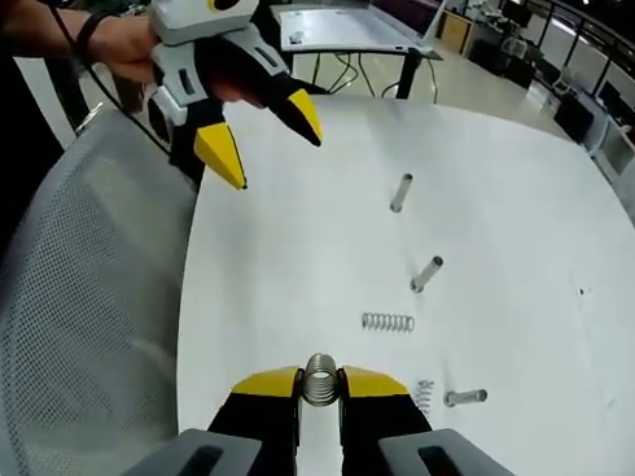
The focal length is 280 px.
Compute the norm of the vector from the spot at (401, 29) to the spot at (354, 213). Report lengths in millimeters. About 415 mm.
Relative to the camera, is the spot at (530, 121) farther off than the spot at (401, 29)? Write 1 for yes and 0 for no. 1
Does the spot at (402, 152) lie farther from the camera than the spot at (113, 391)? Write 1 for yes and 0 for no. 1
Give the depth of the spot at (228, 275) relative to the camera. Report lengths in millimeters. Roughly 285 mm from the viewpoint.
